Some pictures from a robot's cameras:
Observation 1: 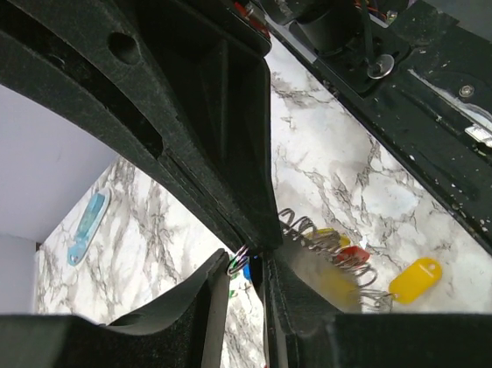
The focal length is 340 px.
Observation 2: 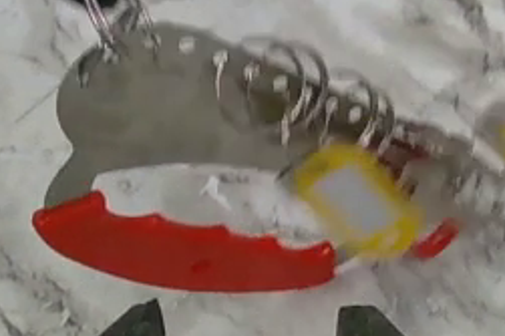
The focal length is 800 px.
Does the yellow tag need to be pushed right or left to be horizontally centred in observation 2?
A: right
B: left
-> B
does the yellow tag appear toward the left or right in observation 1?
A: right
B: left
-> A
